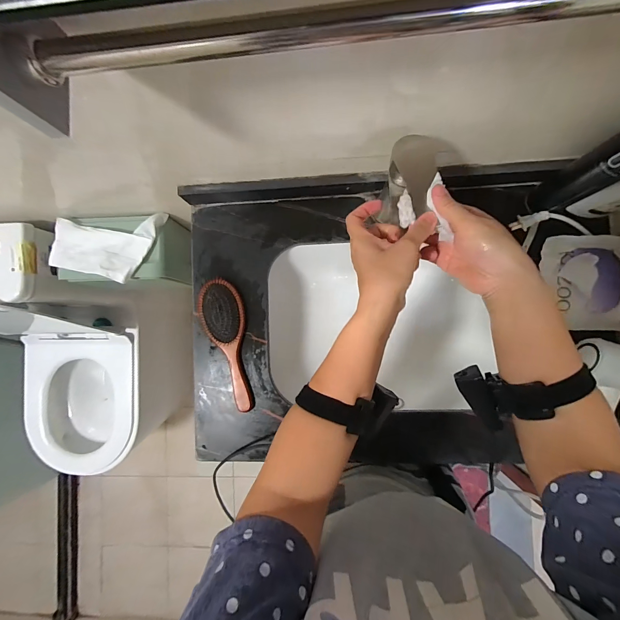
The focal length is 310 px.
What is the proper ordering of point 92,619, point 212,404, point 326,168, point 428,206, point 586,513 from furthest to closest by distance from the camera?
1. point 92,619
2. point 212,404
3. point 326,168
4. point 428,206
5. point 586,513

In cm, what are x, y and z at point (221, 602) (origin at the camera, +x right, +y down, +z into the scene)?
(-6.2, 20.4, 21.5)

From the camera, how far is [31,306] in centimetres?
100.3

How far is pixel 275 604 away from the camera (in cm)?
22.0

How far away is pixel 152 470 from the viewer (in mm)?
1365

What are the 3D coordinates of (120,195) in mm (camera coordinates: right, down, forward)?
(-400, -241, 655)

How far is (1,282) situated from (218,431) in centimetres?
92.5

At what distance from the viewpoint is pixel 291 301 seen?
600 millimetres

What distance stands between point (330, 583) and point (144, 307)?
42.66 inches

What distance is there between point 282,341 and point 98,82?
1.763ft

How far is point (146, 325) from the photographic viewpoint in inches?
45.65

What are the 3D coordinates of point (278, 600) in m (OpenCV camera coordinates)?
(-0.023, 0.208, 0.222)

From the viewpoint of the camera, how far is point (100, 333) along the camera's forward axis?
0.97 metres

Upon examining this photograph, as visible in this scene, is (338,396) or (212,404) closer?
(338,396)

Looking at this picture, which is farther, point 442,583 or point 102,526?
point 102,526

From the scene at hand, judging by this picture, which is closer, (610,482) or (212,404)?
(610,482)

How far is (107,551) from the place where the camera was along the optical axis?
1416mm

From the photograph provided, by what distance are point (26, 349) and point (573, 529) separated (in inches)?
53.43

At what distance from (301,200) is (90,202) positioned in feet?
1.50

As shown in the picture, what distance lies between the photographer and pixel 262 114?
1.352 ft

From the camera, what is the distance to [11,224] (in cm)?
61.7

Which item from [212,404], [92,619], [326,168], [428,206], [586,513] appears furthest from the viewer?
[92,619]

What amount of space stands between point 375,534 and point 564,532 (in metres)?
0.17
